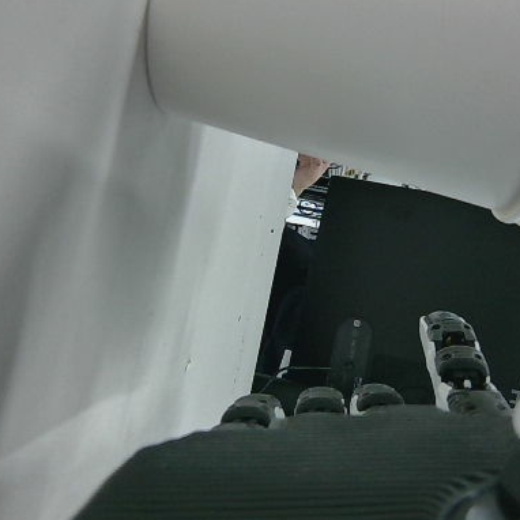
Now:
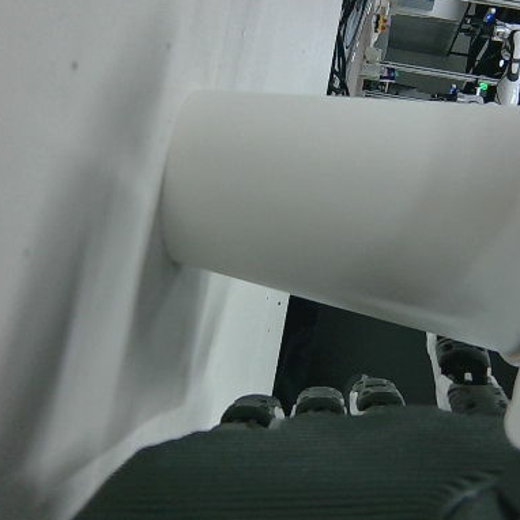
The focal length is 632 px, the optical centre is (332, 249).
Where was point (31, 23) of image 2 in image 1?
out of view
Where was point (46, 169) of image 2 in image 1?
out of view
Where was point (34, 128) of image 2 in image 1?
out of view
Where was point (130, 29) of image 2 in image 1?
out of view
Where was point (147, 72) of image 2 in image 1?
out of view
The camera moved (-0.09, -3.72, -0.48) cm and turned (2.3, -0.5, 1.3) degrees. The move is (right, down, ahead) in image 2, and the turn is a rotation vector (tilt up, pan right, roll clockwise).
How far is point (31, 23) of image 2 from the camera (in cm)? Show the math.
Match in image 1: out of view, so can't triangulate
Depth ~ 9.7 cm
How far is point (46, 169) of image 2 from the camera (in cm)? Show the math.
Match in image 1: out of view, so can't triangulate
Depth ~ 10.9 cm
